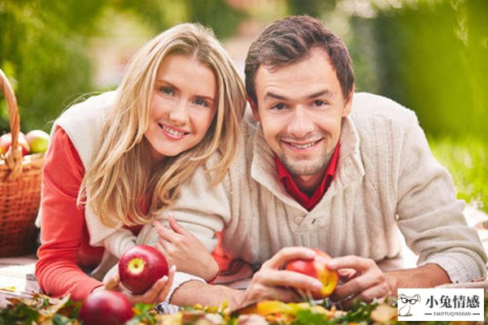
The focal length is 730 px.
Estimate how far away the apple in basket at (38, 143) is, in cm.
445.3
